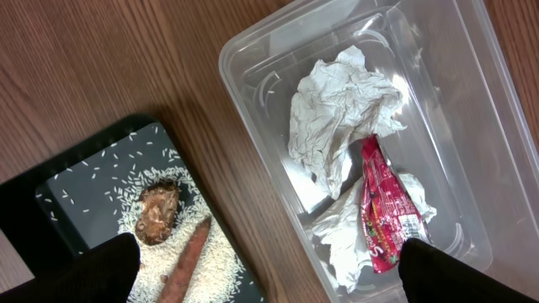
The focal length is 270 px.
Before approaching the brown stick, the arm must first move ten centimetres to the left and eighteen centimetres down.
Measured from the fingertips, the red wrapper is twenty-two centimetres away.
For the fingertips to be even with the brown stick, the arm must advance twelve centimetres.
